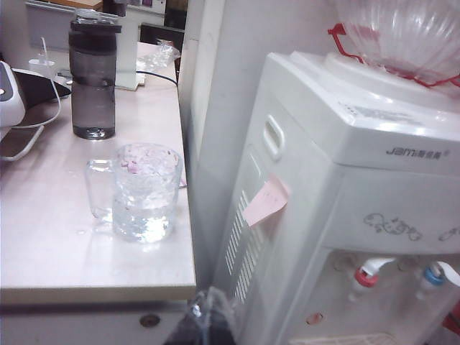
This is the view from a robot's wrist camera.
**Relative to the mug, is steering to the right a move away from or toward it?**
Away from

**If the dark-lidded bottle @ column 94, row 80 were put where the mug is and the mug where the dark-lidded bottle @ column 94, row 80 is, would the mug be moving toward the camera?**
No

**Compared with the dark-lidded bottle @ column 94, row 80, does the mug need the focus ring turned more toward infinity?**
No

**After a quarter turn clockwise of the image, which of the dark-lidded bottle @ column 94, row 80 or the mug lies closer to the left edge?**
The mug

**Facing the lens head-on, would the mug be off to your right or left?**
Right

